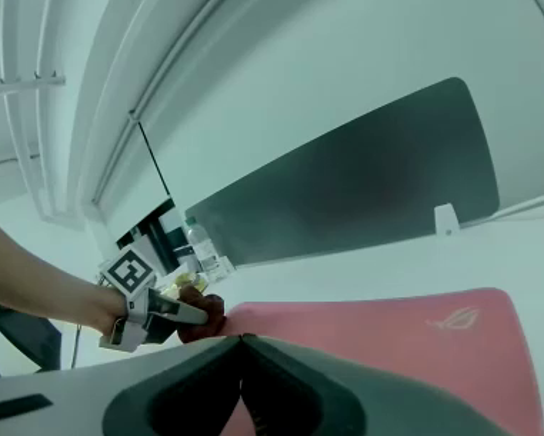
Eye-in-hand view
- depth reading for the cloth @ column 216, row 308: 36.0 centimetres.
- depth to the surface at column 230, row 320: 38.4 centimetres.
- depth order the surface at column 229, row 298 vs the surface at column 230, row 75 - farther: The surface at column 230, row 75.
